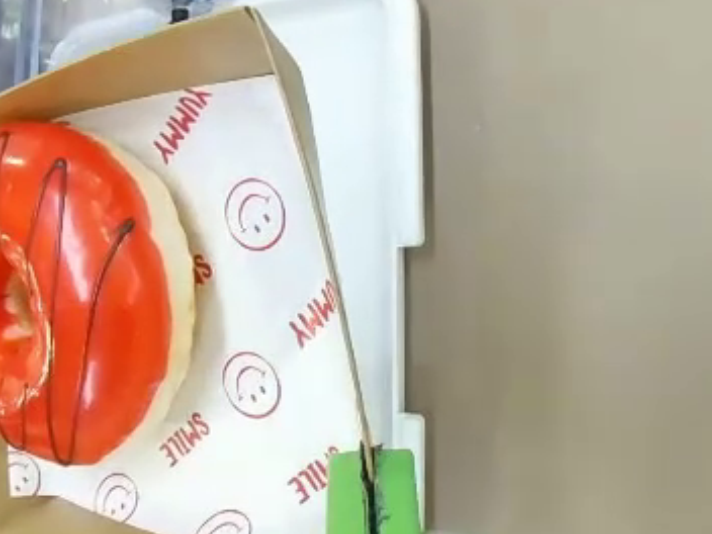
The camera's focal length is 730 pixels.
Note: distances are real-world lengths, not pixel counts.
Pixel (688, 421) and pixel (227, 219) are 0.316 m apart.
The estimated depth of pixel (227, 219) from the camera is 0.173 m.
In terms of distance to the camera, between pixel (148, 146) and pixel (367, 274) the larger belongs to pixel (367, 274).
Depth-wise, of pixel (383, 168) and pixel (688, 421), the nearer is pixel (688, 421).
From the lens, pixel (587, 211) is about 0.401 m away.
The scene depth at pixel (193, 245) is 0.176 m.
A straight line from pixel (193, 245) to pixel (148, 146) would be 0.028 m long.
